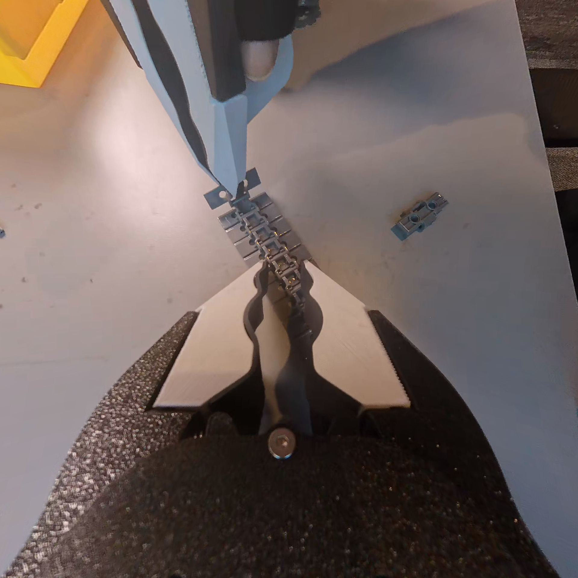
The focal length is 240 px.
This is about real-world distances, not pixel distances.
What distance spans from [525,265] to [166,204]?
0.797ft

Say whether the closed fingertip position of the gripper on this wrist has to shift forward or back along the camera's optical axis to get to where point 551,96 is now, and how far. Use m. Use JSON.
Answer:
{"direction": "forward", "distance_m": 0.116}

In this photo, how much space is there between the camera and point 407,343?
8.2 cm

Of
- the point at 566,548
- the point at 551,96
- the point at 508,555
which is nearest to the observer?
the point at 508,555

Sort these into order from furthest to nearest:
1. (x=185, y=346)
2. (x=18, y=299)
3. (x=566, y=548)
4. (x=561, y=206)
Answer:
(x=561, y=206) → (x=18, y=299) → (x=566, y=548) → (x=185, y=346)

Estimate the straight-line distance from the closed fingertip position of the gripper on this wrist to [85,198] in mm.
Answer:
153

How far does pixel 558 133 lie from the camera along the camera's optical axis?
0.856ft

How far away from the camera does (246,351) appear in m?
0.08

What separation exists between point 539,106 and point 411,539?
41.7 centimetres

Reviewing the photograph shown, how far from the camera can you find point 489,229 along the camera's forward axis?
0.536ft

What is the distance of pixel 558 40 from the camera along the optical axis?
1.19 m

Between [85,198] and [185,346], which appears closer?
[185,346]

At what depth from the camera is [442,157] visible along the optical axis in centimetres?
17.8

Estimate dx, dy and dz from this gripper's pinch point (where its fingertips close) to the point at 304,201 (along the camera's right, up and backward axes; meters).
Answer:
(0.011, 0.047, -0.018)

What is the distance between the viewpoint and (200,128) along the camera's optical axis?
11.3 cm

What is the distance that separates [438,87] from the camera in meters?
0.20

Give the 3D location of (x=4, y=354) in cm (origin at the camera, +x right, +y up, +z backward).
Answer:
(-16.9, -3.9, -14.4)

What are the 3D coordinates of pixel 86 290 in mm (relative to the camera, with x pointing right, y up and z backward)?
(-129, -1, -154)

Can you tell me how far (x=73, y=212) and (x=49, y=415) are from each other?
12.9cm

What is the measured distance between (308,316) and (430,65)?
243 millimetres

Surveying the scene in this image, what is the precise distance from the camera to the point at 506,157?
0.18 metres

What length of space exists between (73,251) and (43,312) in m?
0.04

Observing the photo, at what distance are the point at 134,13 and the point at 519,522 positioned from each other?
186mm

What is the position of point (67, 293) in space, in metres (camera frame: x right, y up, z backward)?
(-0.140, -0.003, -0.154)

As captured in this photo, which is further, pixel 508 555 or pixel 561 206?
pixel 561 206

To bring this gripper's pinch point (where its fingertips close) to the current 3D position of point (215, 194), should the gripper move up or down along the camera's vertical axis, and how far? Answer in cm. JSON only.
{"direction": "up", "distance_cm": 4.7}

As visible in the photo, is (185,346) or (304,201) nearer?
(185,346)
